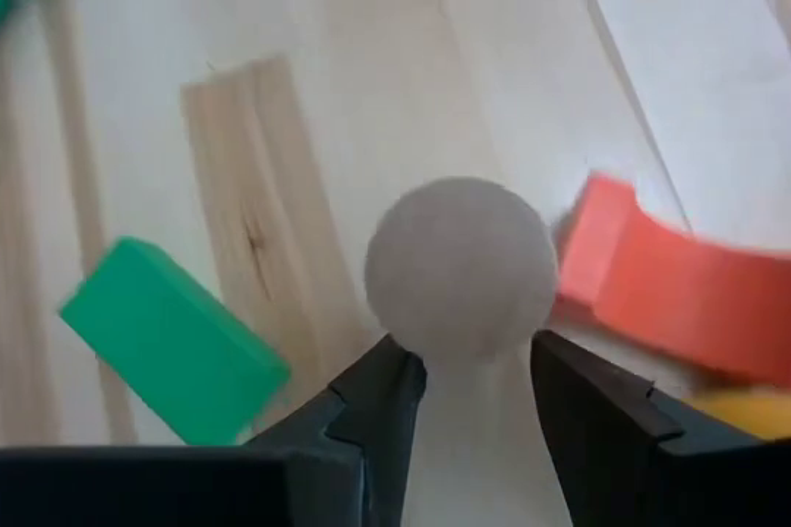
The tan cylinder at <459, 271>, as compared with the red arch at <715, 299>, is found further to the left in the image.
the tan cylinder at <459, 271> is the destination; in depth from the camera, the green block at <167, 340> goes closer
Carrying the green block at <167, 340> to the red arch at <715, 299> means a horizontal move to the right in the frame.
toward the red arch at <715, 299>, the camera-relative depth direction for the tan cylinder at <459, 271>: farther
